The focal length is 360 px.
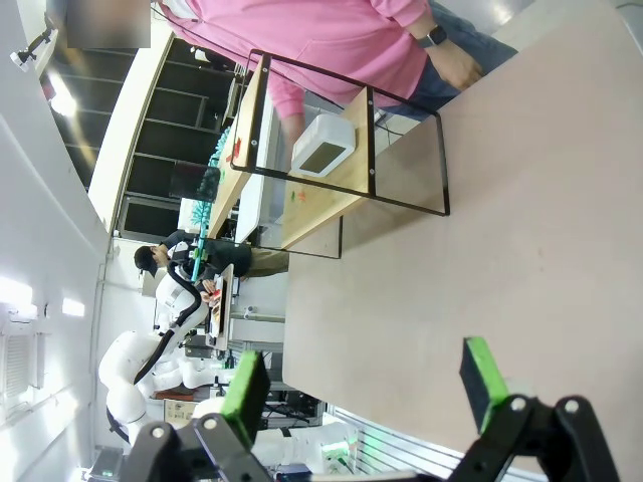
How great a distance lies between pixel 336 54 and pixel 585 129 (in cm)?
44.8

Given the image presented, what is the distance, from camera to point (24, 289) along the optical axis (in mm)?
2207

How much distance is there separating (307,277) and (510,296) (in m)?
0.742

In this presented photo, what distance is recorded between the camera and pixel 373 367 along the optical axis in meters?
0.699

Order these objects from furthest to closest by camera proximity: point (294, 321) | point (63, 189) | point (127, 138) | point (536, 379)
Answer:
point (127, 138) → point (63, 189) → point (294, 321) → point (536, 379)

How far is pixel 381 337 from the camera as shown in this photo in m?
0.691

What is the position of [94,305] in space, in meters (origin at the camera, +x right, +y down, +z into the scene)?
(-3.022, 0.750, 4.052)

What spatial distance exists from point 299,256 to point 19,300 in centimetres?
253.3

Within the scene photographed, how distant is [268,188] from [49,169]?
2.291m

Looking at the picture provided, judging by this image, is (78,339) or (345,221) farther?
(78,339)

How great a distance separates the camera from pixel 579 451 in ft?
0.218

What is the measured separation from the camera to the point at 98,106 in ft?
14.079

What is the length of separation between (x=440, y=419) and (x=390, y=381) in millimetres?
152

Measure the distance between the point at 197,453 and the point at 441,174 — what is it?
591 mm

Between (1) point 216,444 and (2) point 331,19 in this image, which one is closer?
(1) point 216,444

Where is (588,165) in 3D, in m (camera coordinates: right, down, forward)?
(0.306, -0.097, 0.342)

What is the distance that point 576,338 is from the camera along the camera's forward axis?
0.330 metres

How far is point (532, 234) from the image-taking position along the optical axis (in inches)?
16.20

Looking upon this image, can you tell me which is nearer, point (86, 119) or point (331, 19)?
point (331, 19)

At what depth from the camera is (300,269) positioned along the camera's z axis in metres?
1.169

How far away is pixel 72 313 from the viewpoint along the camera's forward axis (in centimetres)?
330.6

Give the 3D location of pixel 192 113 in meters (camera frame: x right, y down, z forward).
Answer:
(-1.931, -1.932, 4.761)

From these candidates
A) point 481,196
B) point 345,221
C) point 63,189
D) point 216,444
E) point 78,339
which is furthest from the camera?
point 78,339
